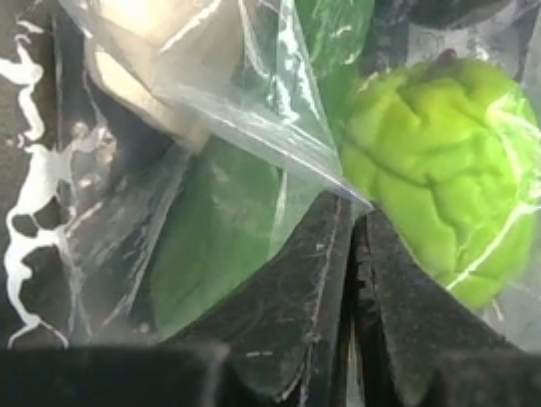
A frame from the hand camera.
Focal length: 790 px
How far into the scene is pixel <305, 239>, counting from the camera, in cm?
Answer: Approx. 11.9 cm.
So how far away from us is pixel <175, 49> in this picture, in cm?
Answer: Approx. 18.0 cm.
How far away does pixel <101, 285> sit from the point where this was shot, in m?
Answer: Approx. 0.198 m.
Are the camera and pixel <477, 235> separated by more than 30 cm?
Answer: No.
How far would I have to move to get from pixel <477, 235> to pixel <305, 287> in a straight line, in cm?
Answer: Approx. 8.5 cm.
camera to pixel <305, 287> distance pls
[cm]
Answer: Approx. 10.0 cm.
